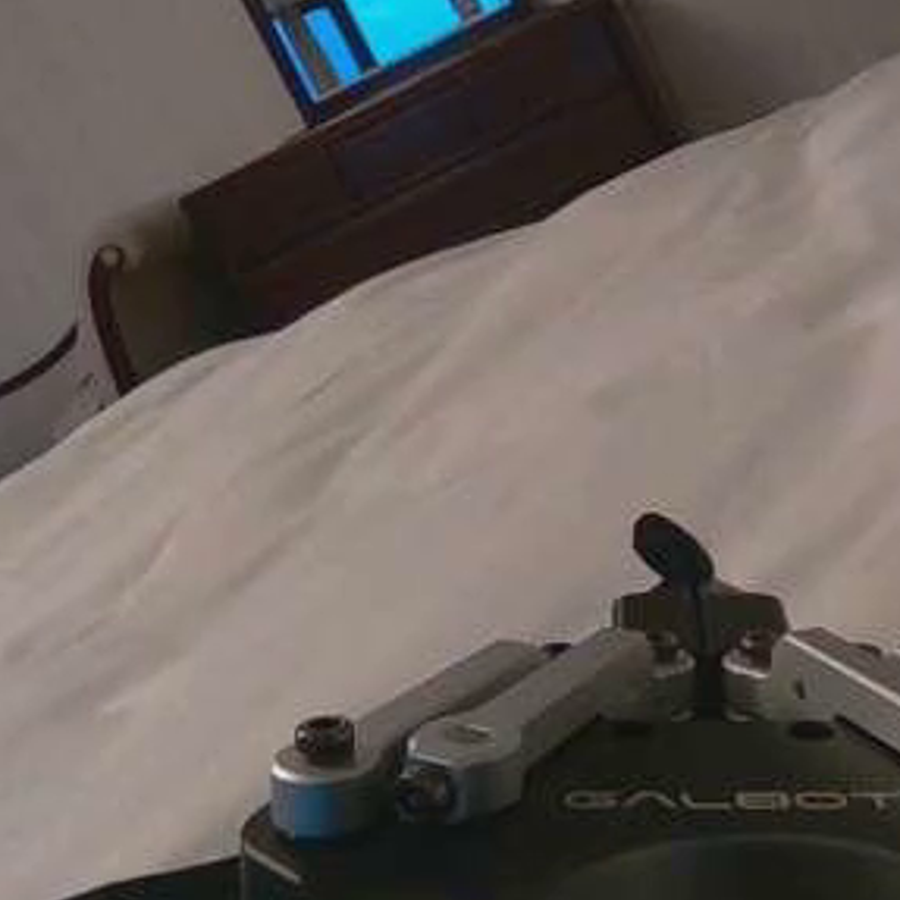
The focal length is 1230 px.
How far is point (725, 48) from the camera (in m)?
3.253
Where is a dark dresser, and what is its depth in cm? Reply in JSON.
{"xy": [490, 136], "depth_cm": 284.8}
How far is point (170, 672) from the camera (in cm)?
45.4
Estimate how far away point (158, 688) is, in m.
0.446
